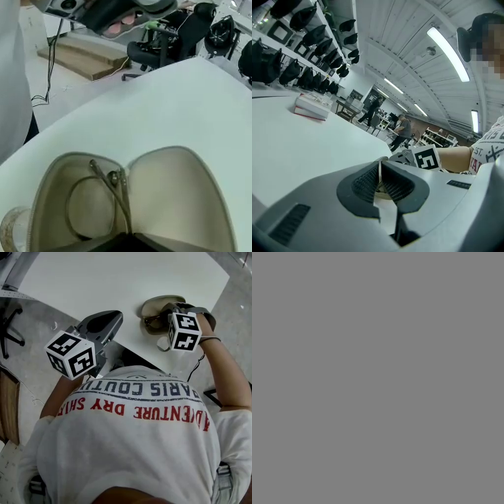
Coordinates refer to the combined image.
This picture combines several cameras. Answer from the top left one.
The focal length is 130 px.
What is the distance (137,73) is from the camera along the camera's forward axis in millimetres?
1677

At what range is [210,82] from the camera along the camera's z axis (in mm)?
326

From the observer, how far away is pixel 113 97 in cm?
22.4

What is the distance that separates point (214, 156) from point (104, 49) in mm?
1999

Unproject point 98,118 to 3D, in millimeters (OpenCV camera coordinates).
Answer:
(-39, -11, 191)

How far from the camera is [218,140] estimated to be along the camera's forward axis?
7.44 inches

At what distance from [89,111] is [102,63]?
63.47 inches

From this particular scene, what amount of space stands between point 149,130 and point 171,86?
5.50 inches

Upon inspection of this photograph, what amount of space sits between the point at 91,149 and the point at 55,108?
1219mm

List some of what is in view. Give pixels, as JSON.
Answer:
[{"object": "case", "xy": [180, 192]}, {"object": "thin-rimmed glasses", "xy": [89, 200]}]

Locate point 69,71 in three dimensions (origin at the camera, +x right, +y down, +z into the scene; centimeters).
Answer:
(-70.2, -70.4, 162.8)

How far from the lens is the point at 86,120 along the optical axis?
0.19m

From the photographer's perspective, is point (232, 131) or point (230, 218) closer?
point (230, 218)

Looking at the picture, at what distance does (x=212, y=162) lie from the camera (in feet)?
0.52

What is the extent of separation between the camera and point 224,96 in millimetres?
292

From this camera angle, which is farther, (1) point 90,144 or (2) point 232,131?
(2) point 232,131

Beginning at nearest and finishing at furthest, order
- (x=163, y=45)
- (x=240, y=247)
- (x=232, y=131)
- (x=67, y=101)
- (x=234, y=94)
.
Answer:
(x=240, y=247), (x=232, y=131), (x=234, y=94), (x=163, y=45), (x=67, y=101)

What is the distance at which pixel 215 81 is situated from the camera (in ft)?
1.12
